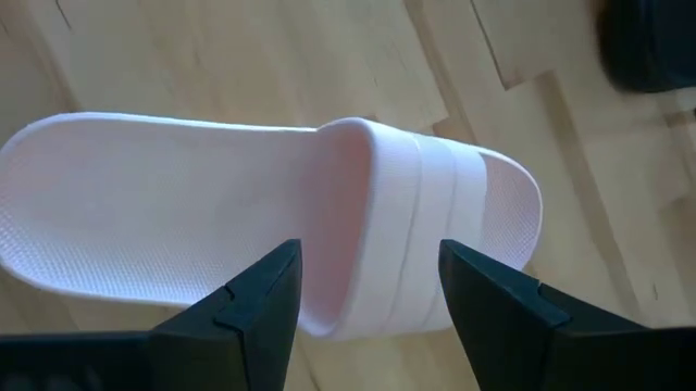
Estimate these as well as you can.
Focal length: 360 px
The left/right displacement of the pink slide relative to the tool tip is 95 millimetres left.
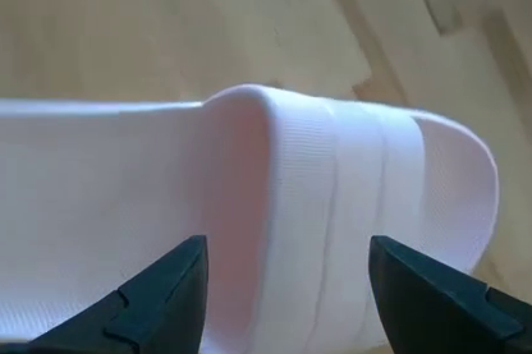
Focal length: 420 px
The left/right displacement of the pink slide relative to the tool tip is 93 millimetres left.
